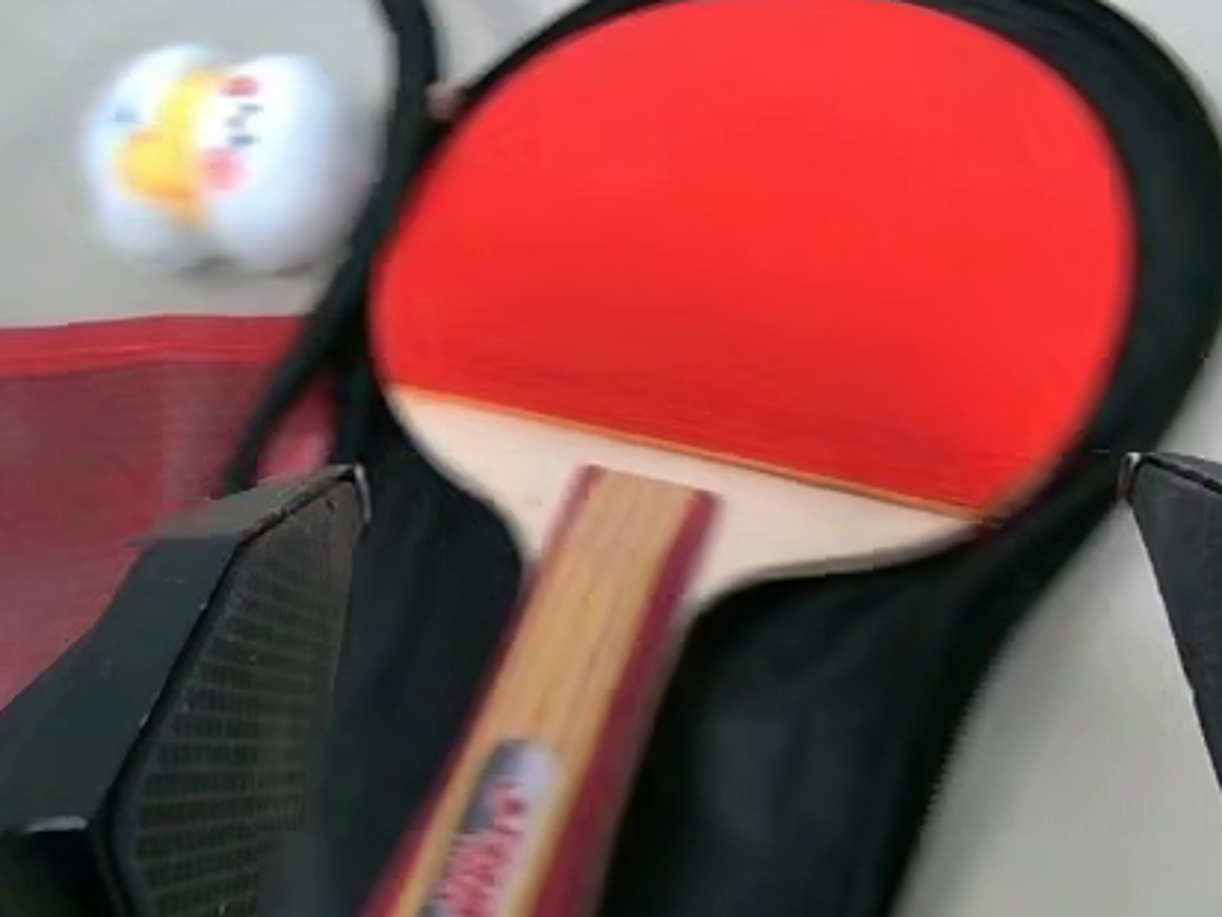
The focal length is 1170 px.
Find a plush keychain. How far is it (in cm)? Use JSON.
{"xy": [217, 161], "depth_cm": 26.2}
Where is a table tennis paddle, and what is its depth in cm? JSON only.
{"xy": [750, 347], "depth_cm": 23.4}
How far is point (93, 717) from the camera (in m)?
0.063
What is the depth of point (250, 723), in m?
0.075
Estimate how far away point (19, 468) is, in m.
0.239
